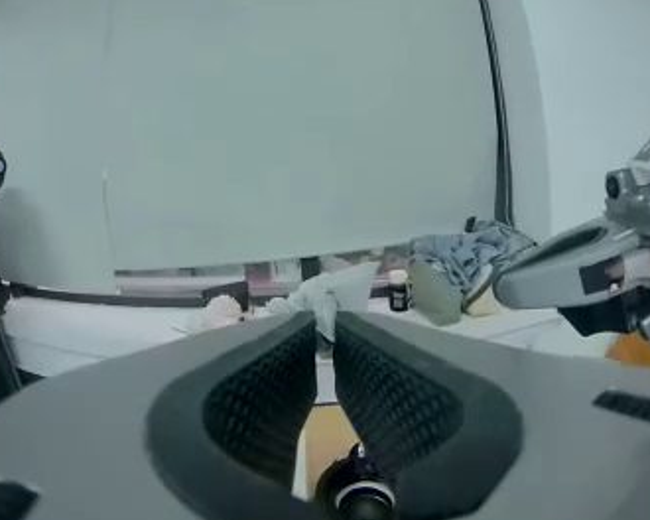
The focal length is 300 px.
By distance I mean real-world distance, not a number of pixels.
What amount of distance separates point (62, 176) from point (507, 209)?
6.379 ft

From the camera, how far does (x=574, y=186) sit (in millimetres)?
906

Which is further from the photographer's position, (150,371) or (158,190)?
(158,190)

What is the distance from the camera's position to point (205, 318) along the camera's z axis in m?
0.500

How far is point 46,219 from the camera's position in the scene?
1.066 m

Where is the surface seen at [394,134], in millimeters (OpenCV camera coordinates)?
(267, -458, 1026)

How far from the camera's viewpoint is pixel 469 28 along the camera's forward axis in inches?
34.94

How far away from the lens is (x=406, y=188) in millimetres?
1104

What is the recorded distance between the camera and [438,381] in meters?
0.075

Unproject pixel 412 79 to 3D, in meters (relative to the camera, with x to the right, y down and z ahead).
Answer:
(0.342, -0.663, 0.954)

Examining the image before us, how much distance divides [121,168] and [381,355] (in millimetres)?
1285

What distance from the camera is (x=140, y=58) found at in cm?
86.2

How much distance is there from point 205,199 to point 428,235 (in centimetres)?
88.5

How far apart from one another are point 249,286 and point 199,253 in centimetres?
23.2

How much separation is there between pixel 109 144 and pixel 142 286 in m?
0.606

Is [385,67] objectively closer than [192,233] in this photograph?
Yes

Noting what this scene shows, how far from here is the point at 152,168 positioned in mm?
1013

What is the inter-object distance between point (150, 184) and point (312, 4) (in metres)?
0.941

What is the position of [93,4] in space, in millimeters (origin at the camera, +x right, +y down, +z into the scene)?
(-1021, -1005, 757)

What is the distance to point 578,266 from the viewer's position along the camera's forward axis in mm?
120
